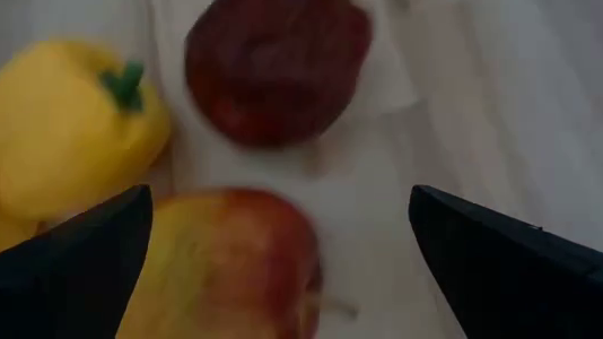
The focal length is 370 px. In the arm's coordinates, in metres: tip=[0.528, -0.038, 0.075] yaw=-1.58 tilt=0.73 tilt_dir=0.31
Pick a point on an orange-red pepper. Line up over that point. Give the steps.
Orange-red pepper: at (226, 264)
Spot straight below the gripper: (298, 210)
Offset right in the picture ≈ -0.020 m
Offset up in the picture ≈ -0.018 m
Picture right, in the arm's axes = (cos(yaw), sin(yaw)) = (cos(-1.58), sin(-1.58)) = (-0.009, -1.000)
Picture up, in the arm's axes = (-sin(yaw), cos(yaw)) = (1.000, -0.009)
Move = offset right * picture right + offset up * picture up = -0.020 * (-0.009, -1.000) + (-0.018) * (1.000, -0.009) = (-0.018, 0.020) m
Goal = tip + move = (0.528, -0.038) + (-0.018, 0.020) = (0.510, -0.018) m
Length of the move = sqrt((-0.018)^2 + 0.020^2) = 0.027 m
Lined up already (within 0.02 m)? 0.027 >= 0.02, so no
